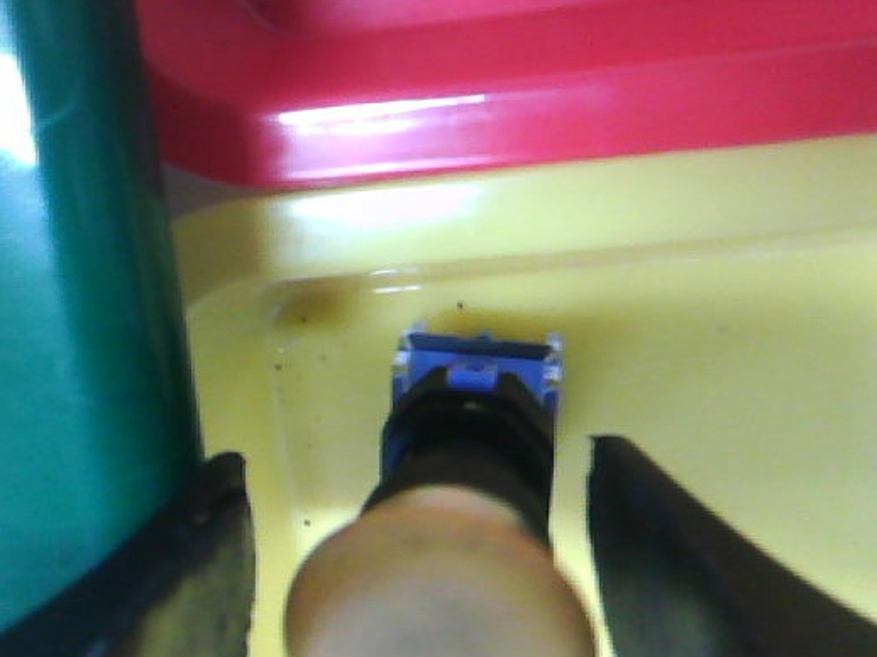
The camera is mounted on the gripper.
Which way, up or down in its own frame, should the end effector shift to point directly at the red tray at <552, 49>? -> up
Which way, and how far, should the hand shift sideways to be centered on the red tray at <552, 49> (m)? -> 0.020 metres to the right
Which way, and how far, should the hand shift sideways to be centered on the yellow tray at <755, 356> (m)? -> 0.065 metres to the right
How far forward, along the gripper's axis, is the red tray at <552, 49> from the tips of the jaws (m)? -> roughly 0.046 metres
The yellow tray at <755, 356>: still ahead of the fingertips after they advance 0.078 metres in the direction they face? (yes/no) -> no
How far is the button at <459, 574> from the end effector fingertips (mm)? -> roughly 19 millimetres
